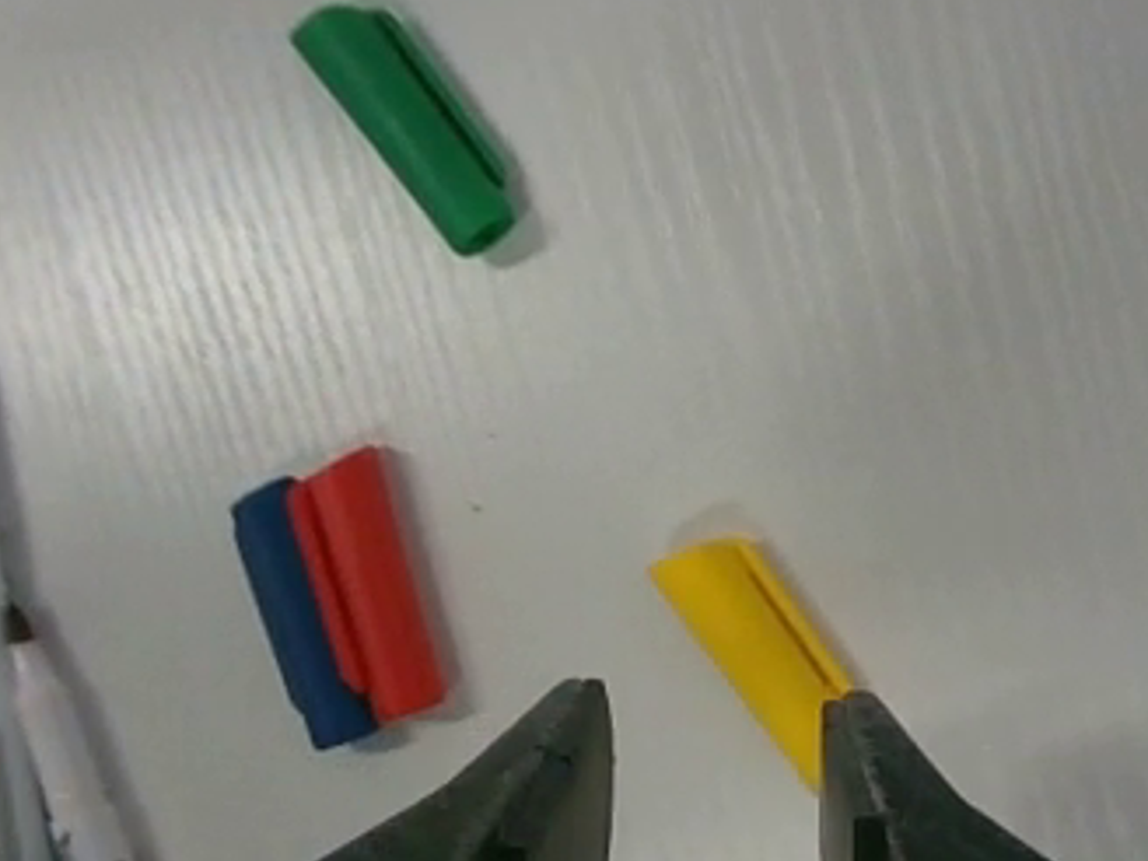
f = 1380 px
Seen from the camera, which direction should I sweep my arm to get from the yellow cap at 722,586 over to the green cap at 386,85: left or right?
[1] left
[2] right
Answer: [1]
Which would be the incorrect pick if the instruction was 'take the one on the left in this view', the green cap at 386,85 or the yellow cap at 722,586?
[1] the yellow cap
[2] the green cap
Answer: [1]
